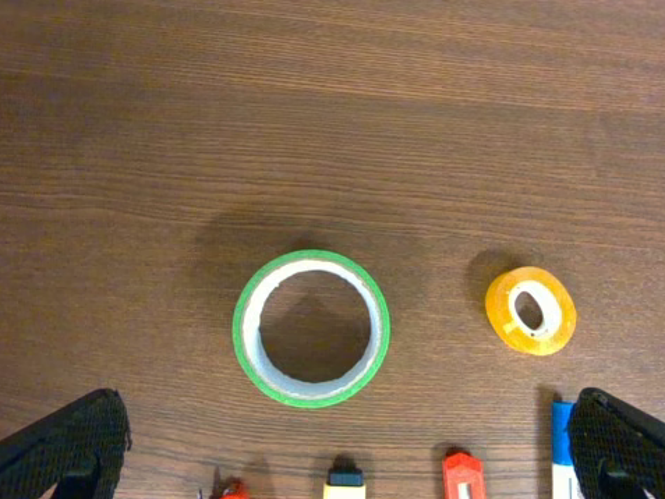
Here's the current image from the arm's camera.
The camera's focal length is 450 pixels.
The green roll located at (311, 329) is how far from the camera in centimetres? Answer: Around 30.8cm
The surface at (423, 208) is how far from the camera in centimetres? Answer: Around 32.1cm
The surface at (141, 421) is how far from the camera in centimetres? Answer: Around 30.1cm
